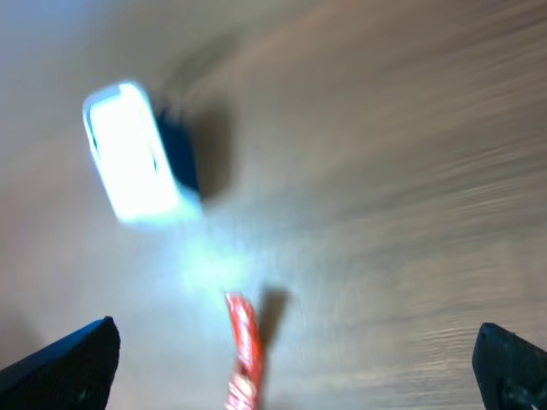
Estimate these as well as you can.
Query: Guess how far the red stick @ (244, 346) is from the lens. (Unit: centimetres) Digits only.
Result: 36.9
Query: please estimate depth for the scanner @ (135, 154)
(Unit: centimetres) Digits only.
Result: 37.7
Query: How far off is the spot at pixel (213, 87) from whoever took this picture (centimetres)? Digits only.
Result: 43.2
Query: Less than 50 centimetres between the lens and the spot at pixel (496, 298)? Answer yes or no.
Result: yes
Query: the depth at the spot at pixel (180, 155) (centimetres)? Digits only.
Result: 39.7
Query: How far off is the spot at pixel (171, 317) from whoever took this picture (centimetres)? Digits only.
Result: 42.8
Query: i need the depth for the spot at pixel (231, 350)
(Unit: centimetres) Digits only.
Result: 39.0
